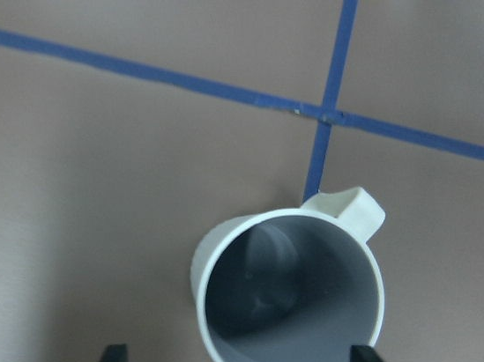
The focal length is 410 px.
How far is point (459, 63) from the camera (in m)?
0.290
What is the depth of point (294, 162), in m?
0.276
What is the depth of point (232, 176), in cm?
27.2
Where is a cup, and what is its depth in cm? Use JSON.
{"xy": [286, 279], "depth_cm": 26.9}
